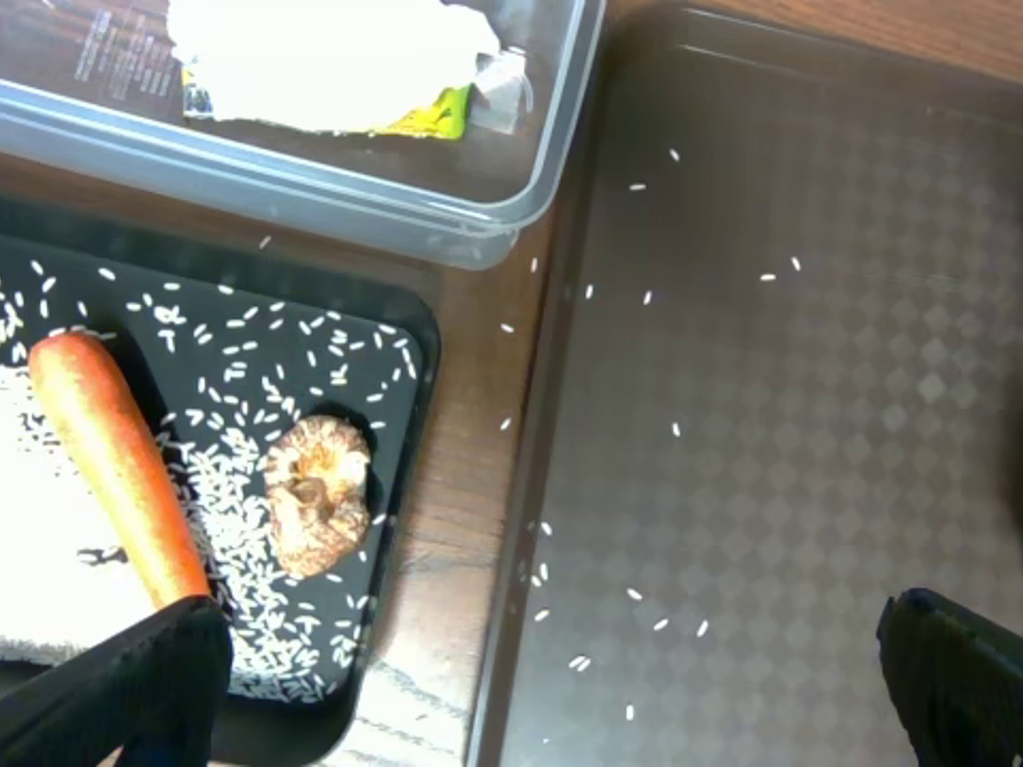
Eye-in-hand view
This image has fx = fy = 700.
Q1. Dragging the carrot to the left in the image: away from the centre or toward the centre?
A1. away from the centre

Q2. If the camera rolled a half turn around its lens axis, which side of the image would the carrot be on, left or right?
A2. right

